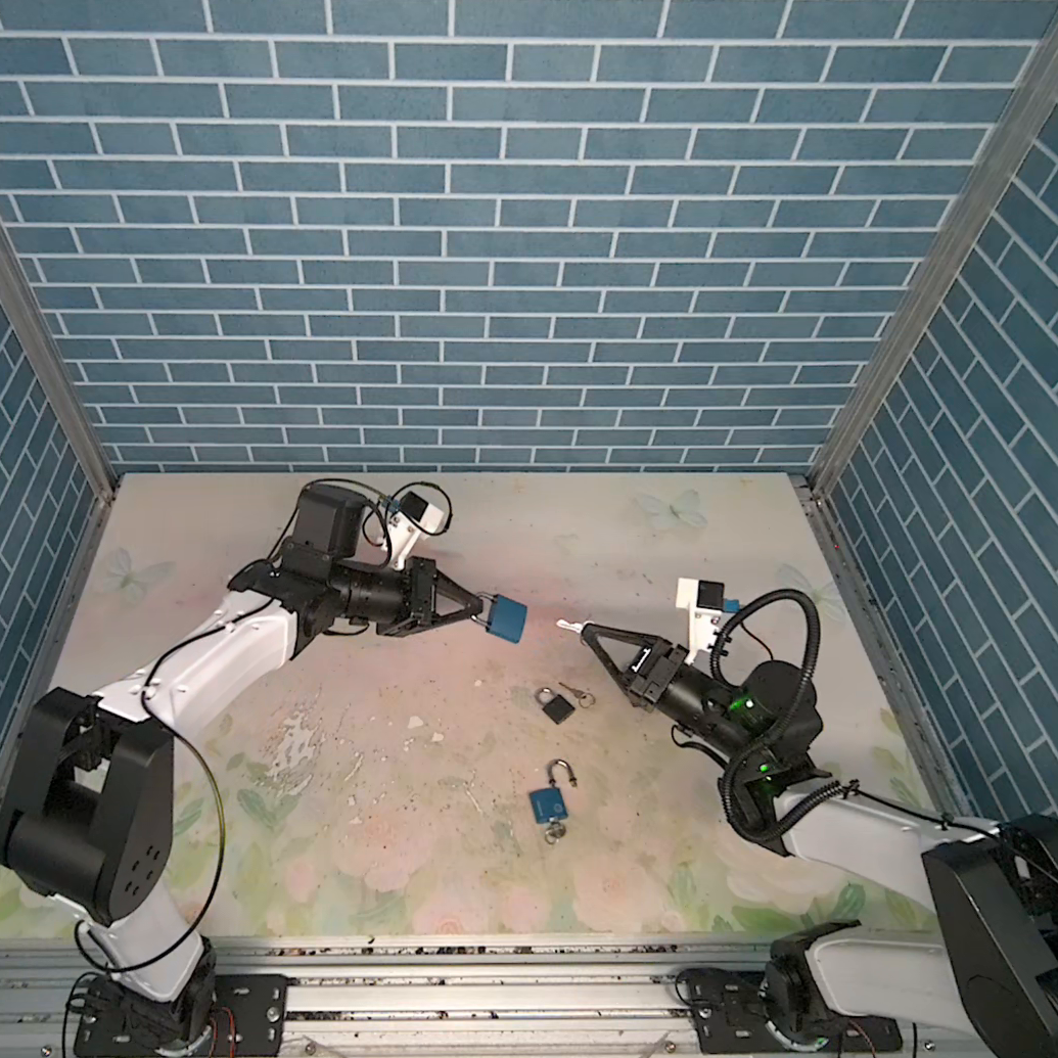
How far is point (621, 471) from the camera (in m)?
1.27
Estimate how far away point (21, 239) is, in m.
0.95
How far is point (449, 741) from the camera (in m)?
0.95
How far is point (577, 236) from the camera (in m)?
0.95
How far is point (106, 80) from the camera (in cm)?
81.3
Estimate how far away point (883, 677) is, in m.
1.04
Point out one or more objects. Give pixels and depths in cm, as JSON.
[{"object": "blue padlock near with key", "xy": [548, 805], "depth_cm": 88.3}, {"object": "black padlock with keys", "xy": [558, 706], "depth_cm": 97.6}, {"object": "aluminium base rail", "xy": [393, 1045], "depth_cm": 74.6}]
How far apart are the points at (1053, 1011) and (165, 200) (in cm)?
107.7
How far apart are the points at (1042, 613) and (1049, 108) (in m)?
0.55
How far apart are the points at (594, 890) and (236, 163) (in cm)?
92.8
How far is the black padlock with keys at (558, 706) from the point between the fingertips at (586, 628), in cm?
21.5
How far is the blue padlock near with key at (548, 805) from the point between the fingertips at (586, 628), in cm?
23.4
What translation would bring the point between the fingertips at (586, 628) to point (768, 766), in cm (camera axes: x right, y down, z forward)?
14.2, 11.2, -11.7
